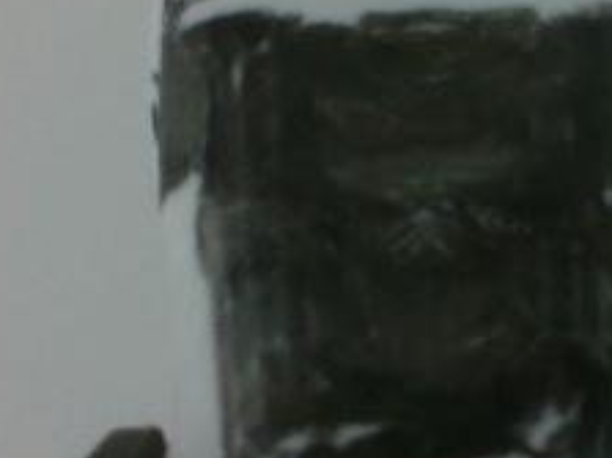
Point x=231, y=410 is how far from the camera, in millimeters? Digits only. 89
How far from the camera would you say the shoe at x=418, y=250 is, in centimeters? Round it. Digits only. 9
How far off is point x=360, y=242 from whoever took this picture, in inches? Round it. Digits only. 3
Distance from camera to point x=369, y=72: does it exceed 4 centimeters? Yes
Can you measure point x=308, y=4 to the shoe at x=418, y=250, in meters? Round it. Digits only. 0.02
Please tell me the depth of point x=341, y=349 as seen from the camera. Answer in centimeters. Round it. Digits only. 9
